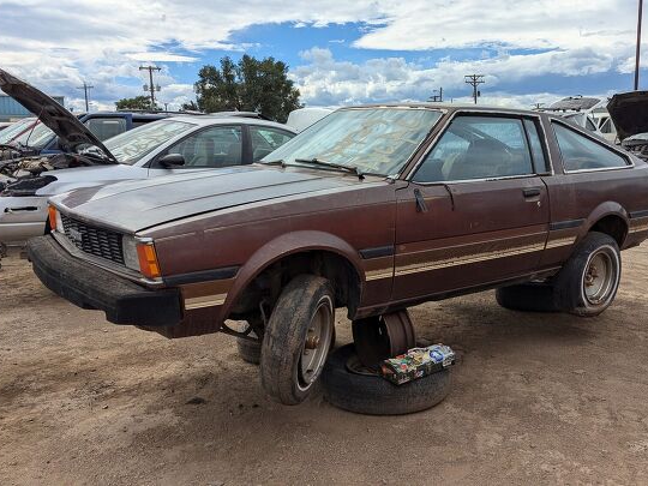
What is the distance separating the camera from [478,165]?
3.91 meters

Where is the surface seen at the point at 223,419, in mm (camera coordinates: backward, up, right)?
(-3452, -983, -556)

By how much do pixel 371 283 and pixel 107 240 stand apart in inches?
53.5

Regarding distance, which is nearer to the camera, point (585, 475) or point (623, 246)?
point (585, 475)

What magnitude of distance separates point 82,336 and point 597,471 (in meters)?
3.72

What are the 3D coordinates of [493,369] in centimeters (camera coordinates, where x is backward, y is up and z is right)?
(-411, -86, 115)

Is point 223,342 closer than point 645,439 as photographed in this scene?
No

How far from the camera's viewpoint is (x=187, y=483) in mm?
2833

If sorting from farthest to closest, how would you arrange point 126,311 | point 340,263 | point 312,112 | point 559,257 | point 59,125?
point 312,112
point 59,125
point 559,257
point 340,263
point 126,311

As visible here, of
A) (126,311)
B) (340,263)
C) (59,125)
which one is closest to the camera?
(126,311)

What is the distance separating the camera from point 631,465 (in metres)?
2.90

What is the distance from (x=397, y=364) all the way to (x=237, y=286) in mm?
1146

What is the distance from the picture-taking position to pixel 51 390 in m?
3.83

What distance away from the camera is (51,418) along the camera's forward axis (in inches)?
137

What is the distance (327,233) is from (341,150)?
94 centimetres

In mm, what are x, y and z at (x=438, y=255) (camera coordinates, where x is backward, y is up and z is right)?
(-3537, -70, 668)

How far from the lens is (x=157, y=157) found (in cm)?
607

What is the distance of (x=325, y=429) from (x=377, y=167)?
1.50m

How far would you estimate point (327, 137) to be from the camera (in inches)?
164

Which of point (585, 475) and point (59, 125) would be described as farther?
point (59, 125)

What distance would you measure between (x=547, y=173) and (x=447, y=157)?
3.09ft

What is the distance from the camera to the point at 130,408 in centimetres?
359

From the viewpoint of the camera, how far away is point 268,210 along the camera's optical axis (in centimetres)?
295
